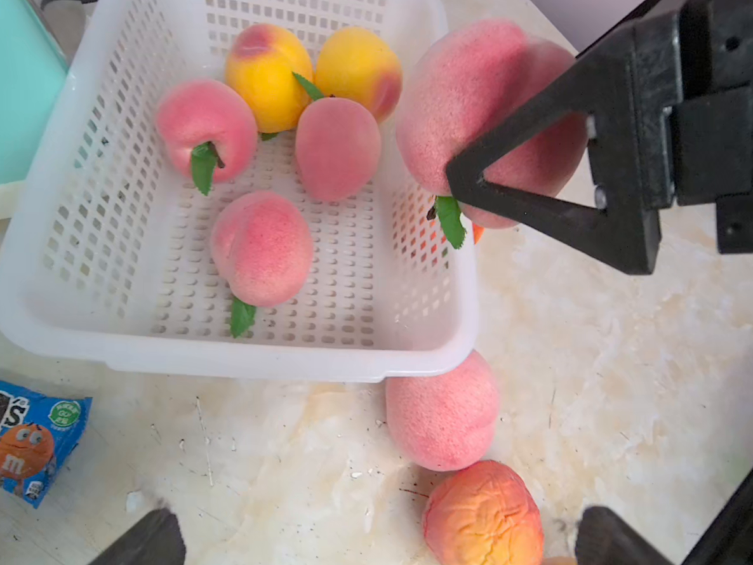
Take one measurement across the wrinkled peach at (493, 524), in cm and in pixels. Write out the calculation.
Physical span ≈ 6.7 cm
Opposite edges: (440, 562), (531, 498)
Span in pixels = √((531 - 440)² + (562 - 498)²) = 111 px
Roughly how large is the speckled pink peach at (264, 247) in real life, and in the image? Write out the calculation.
Physical span ≈ 6.6 cm
Opposite edges: (223, 277), (304, 219)
Span in pixels = √((304 - 223)² + (277 - 219)²) = 100 px
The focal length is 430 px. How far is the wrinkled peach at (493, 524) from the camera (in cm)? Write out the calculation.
Depth = focal length × physical span / span in pixels = 430 × 6.7 / 111 = 26.0 cm
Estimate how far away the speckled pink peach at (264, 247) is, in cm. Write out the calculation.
Depth = focal length × physical span / span in pixels = 430 × 6.6 / 100 = 28.4 cm
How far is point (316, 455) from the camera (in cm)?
30.9
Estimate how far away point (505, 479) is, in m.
0.271
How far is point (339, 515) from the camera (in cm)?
29.7
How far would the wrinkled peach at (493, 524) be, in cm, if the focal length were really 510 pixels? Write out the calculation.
Depth = focal length × physical span / span in pixels = 510 × 6.7 / 111 = 30.8 cm
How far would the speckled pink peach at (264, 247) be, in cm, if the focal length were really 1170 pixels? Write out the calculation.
Depth = focal length × physical span / span in pixels = 1170 × 6.6 / 100 = 77.2 cm
